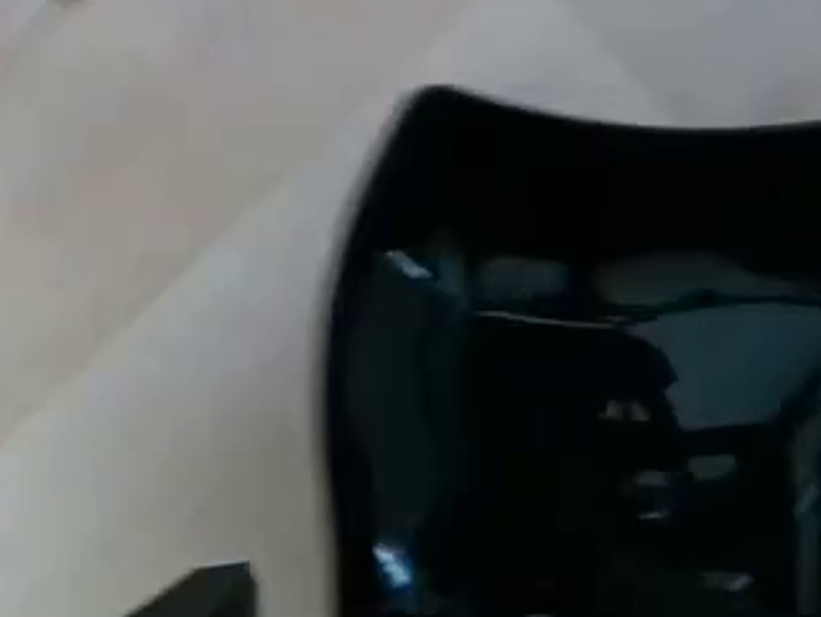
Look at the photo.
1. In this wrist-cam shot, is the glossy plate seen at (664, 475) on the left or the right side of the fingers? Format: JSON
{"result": "right"}
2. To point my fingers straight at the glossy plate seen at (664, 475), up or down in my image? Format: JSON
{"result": "up"}
